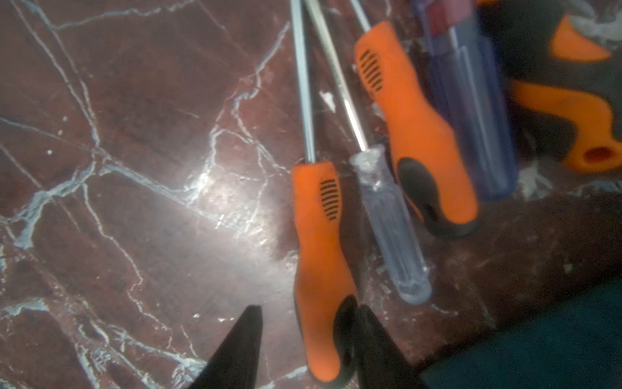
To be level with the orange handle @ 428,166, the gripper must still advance 0.5 in.
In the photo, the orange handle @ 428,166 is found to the right of the gripper.
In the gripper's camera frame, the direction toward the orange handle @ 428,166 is up.
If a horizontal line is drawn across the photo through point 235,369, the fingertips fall above it.
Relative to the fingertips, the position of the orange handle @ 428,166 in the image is higher.
